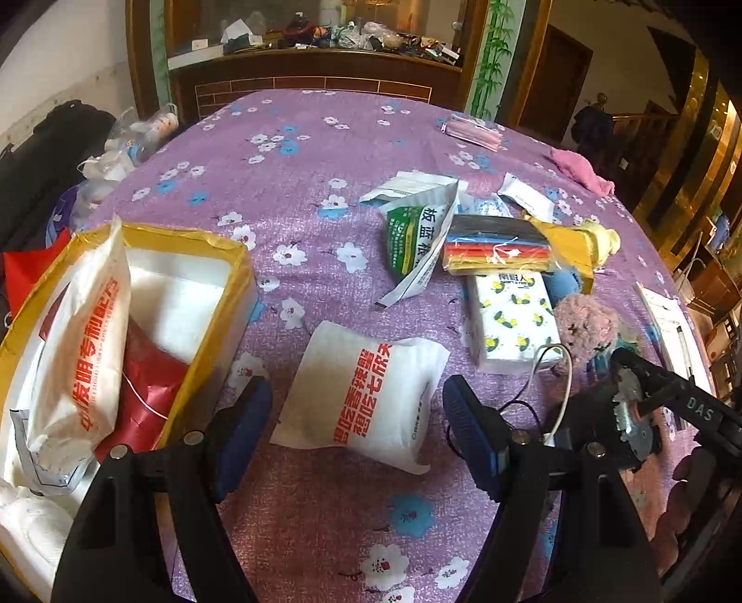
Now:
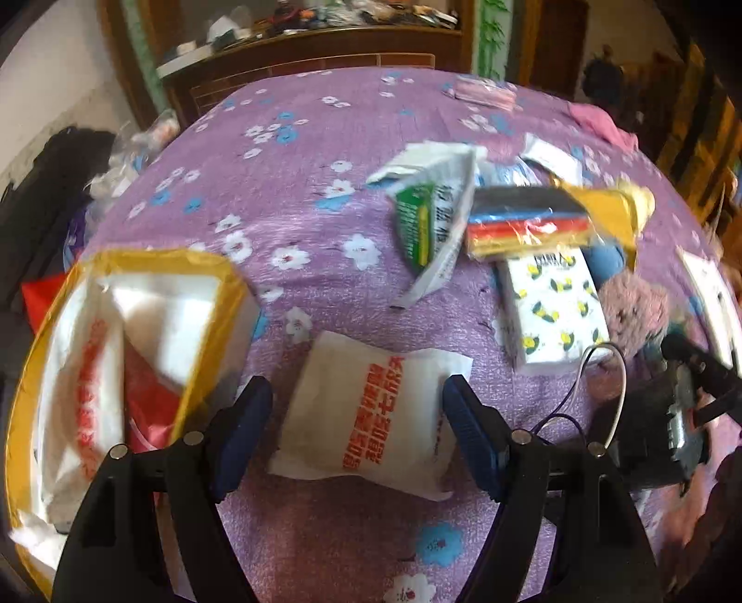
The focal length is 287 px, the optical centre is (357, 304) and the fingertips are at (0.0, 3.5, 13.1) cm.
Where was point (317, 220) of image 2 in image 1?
[317, 226]
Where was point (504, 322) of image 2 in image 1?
[469, 328]
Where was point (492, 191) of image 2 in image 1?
[468, 218]
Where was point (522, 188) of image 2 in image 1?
[495, 218]
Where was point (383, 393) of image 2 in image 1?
[371, 375]
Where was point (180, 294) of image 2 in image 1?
[181, 275]
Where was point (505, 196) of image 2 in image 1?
[479, 224]
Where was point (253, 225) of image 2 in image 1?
[260, 222]
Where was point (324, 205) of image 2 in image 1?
[323, 214]
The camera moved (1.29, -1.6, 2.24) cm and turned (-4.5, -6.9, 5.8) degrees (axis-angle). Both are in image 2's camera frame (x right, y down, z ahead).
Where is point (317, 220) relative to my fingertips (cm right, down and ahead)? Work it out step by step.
Same point in image 1: (317, 226)
Lens distortion: small
Without the rotation = (317, 226) rotated by (4.5, 6.9, -5.8) degrees = (342, 205)
Parallax in x = 342 - 317 = 25 px
Pixels from centre = 342 - 357 = -15 px
Depth = (focal length * move right - pixels from centre * move ahead) / parallax = (287 * 1.29 - (-15) * 2.24) / 25 = (370.23 - (-33.6)) / 25 = 403.83 / 25 = 16.2 cm
Right of the camera ≈ -2.3 cm
Down from the camera ≈ -4.9 cm
From the fingertips = (right, down, depth) - fingertips = (-2.3, -4.9, 16.2) - (0.0, 3.5, 13.1) = (-2.3, -8.4, 3.1) cm
Is that point where the fingertips would close? no
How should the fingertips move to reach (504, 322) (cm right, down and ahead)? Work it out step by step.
Same point in image 1: (469, 328)
Lens distortion: small
Without the rotation = (469, 328) rotated by (4.5, 6.9, -5.8) degrees = (512, 292)
Parallax in y = 292 - 322 = -30 px
Pixels from centre = 292 - 304 = -12 px
Depth = (focal length * move down - pixels from centre * move ahead) / parallax = (287 * (-1.6) - (-12) * 2.24) / (-30) = (-459.2 - (-26.88)) / (-30) = -432.32 / (-30) = 14.4 cm
Right of the camera ≈ 8.2 cm
Down from the camera ≈ 1.0 cm
From the fingertips = (right, down, depth) - fingertips = (8.2, 1.0, 14.4) - (0.0, 3.5, 13.1) = (8.2, -2.5, 1.3) cm
Is that point where the fingertips would close? no
